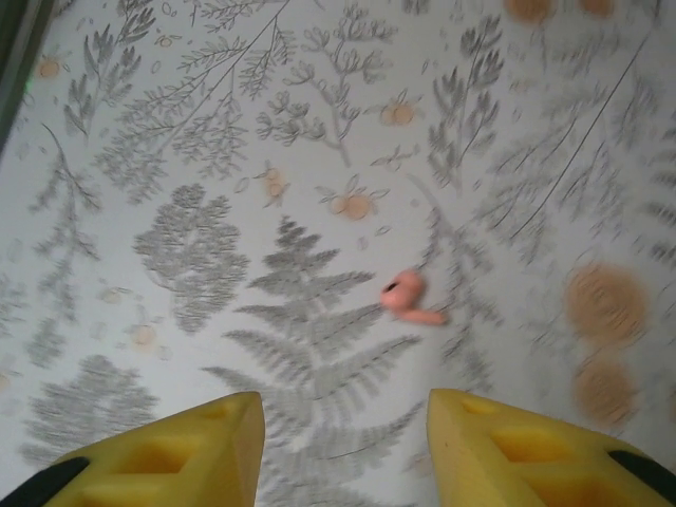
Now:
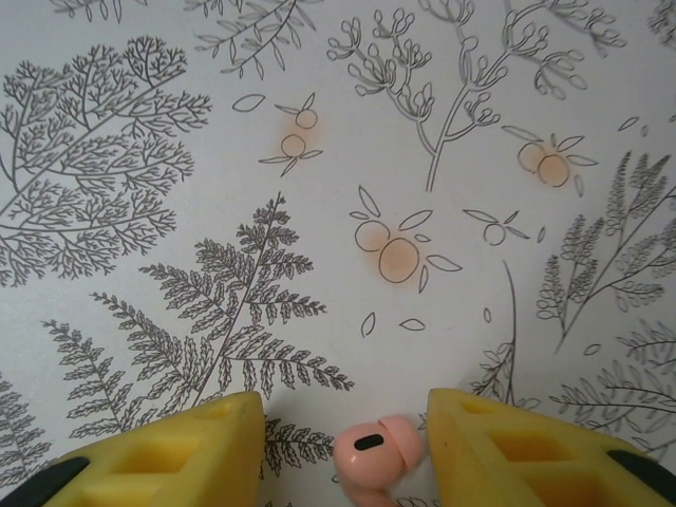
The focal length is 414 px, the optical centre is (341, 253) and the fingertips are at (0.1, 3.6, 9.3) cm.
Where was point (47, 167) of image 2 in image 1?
[178, 272]
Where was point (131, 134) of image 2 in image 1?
[203, 234]
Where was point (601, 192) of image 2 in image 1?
[433, 108]
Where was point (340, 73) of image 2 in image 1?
[272, 142]
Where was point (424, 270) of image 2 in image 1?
[372, 203]
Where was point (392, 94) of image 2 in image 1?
[302, 135]
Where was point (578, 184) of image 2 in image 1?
[419, 112]
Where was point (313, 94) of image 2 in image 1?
[267, 161]
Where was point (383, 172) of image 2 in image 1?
[323, 172]
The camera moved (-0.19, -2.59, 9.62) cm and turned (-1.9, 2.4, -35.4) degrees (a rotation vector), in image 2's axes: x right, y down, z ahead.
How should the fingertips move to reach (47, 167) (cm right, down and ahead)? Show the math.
Match in image 1: (178, 272)
Lens distortion: small
Without the rotation = (178, 272) rotated by (1.9, -2.4, 35.4) degrees = (182, 154)
Parallax in x = 182 − 47 = 135 px
Pixels from centre = 182 − 341 = -159 px
Depth = (focal length × move right − pixels from centre × move ahead) ÷ parallax = (414 × (-0.19) − (-159) × 9.62) ÷ 135 = (-78.66 − (-1529.58)) ÷ 135 = 1450.92 ÷ 135 = 10.7 cm
Right of the camera = (x − centre x) × depth ÷ focal length = (47 − 341) × 10.7 ÷ 414 = -7.6 cm
Down from the camera = (y − centre y) × depth ÷ focal length = (167 − 253) × 10.7 ÷ 414 = -2.2 cm
From the fingertips = (right, down, depth) − fingertips = (-7.6, -2.2, 10.7) − (0.1, 3.6, 9.3) = (-7.7, -5.8, 1.4) cm
Would closing now pinch that exact spot? no
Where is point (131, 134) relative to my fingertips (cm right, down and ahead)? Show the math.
Match in image 1: (203, 234)
Lens distortion: small
Without the rotation = (203, 234) rotated by (1.9, -2.4, 35.4) degrees = (225, 138)
Parallax in x = 225 − 131 = 94 px
Pixels from centre = 225 − 341 = -116 px
Depth = (focal length × move right − pixels from centre × move ahead) ÷ parallax = (414 × (-0.19) − (-116) × 9.62) ÷ 94 = (-78.66 − (-1115.92)) ÷ 94 = 1037.26 ÷ 94 = 11.0 cm
Right of the camera = (x − centre x) × depth ÷ focal length = (131 − 341) × 11.0 ÷ 414 = -5.6 cm
Down from the camera = (y − centre y) × depth ÷ focal length = (134 − 253) × 11.0 ÷ 414 = -3.2 cm
From the fingertips = (right, down, depth) − fingertips = (-5.6, -3.2, 11.0) − (0.1, 3.6, 9.3) = (-5.7, -6.8, 1.7) cm
Would closing now pinch that exact spot? no
